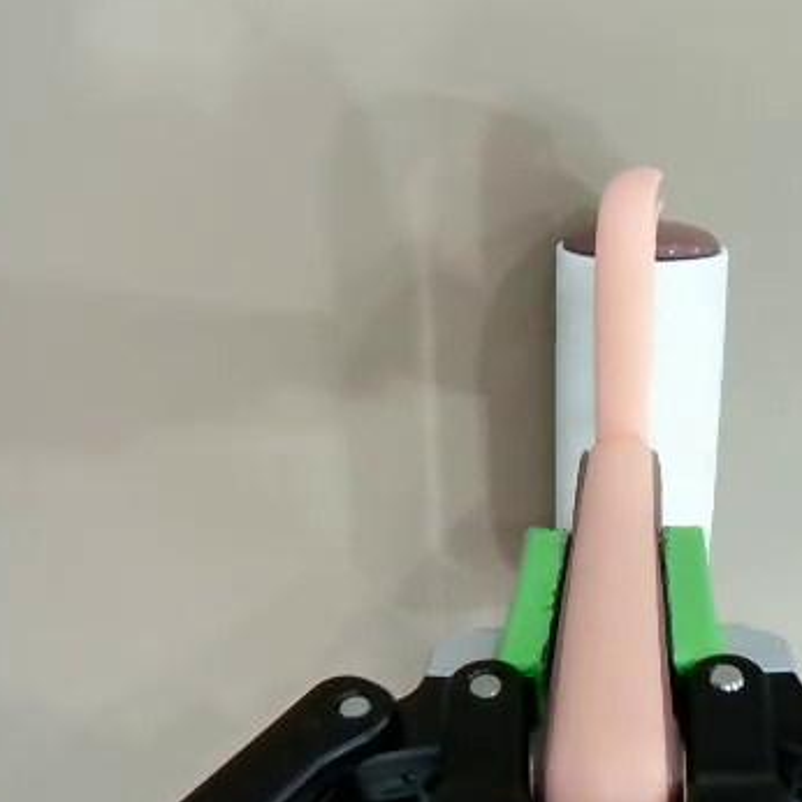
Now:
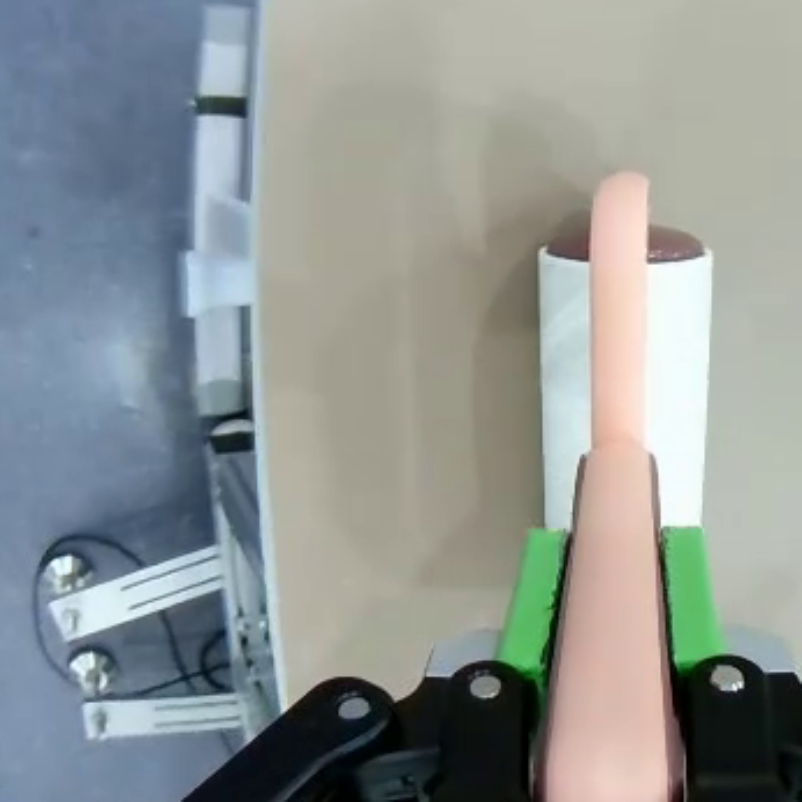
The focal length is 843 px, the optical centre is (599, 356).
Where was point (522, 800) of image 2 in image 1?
on the gripper
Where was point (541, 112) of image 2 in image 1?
[97, 129]
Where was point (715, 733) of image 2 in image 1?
on the gripper
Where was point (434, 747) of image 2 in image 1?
on the gripper
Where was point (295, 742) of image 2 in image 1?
on the gripper
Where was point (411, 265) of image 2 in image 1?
out of view
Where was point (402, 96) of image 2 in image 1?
out of view
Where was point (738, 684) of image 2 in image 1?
on the gripper
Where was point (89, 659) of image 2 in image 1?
out of view
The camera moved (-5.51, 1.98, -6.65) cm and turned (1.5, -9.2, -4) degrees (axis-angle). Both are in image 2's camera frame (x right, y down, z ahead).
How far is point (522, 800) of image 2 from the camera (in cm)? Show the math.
Same point in image 1: it moves with the camera, so can't triangulate
Estimated depth ~ 8.7 cm
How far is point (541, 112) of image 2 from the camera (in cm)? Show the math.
Same point in image 1: (97, 129)
Lens distortion: too large to triangulate
Estimated depth ~ 22.2 cm
